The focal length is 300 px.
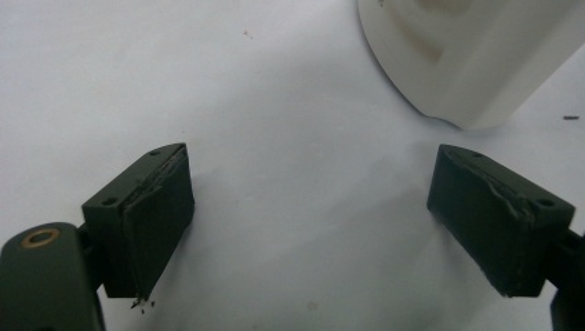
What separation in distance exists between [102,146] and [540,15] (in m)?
0.143

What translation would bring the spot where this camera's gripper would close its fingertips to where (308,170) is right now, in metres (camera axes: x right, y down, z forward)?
(-0.004, 0.000, -0.002)

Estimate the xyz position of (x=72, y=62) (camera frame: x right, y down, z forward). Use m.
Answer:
(-0.095, -0.045, 0.128)

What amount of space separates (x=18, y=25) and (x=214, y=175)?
122 mm

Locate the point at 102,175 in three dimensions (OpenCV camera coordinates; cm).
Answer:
(-6.9, 0.4, 10.8)

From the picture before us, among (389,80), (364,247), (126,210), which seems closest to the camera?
(126,210)

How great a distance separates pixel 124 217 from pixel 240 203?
4.6 centimetres

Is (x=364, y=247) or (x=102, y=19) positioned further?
(x=102, y=19)

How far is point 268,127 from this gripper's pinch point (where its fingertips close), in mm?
26

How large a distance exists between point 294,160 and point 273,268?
3.9 centimetres

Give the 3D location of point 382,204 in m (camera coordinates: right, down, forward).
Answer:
(0.032, 0.014, 0.105)

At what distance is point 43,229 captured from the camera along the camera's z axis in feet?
0.208

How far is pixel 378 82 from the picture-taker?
126 mm

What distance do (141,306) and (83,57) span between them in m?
0.108

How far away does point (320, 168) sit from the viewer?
0.110 metres

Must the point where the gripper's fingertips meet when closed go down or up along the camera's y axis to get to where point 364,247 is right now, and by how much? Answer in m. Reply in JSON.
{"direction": "down", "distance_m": 0.025}

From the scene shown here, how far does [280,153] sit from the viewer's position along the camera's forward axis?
11.2cm

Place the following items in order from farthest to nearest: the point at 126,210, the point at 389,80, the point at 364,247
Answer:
the point at 389,80 > the point at 364,247 > the point at 126,210

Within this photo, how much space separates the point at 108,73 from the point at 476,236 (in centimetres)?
14.6

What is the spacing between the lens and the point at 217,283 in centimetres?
9.4

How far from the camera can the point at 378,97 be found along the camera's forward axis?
123mm

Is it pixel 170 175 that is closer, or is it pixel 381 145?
pixel 170 175

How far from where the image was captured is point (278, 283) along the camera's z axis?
9.5cm

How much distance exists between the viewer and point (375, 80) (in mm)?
126

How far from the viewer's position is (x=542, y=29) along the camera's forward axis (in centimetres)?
7.7

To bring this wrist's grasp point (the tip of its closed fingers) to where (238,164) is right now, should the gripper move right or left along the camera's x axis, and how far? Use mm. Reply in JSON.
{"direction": "left", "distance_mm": 30}

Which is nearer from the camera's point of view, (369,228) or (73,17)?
(369,228)
